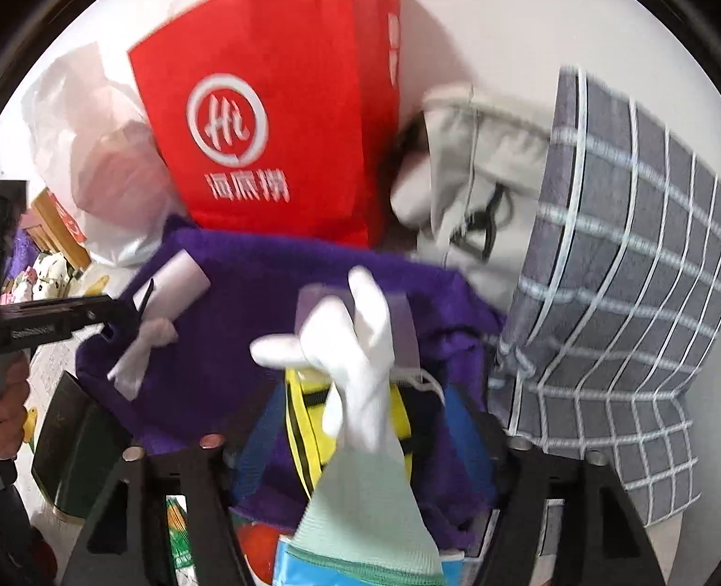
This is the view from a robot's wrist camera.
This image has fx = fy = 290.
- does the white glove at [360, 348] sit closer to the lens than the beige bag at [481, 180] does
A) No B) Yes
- B
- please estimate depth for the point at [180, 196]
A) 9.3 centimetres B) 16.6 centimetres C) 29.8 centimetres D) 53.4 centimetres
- C
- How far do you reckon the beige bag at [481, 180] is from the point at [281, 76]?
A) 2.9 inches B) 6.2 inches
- B
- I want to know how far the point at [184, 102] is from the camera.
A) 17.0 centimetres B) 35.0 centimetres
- A
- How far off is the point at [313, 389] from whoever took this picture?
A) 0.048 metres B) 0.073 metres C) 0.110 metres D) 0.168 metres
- D
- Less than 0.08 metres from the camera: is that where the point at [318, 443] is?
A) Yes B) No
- B
